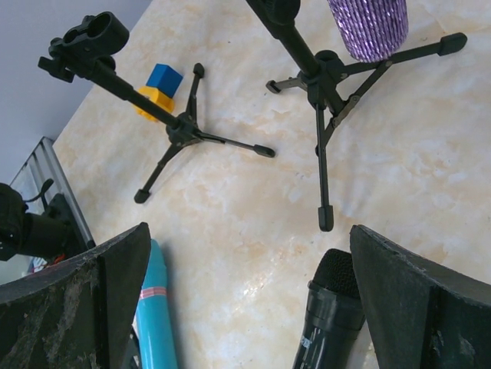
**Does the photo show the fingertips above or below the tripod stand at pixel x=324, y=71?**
below

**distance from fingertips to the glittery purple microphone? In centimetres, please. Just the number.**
13.0

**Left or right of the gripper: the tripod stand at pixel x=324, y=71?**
right

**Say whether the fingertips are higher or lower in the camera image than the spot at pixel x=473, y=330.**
higher

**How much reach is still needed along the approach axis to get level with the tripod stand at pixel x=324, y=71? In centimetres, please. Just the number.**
16.4

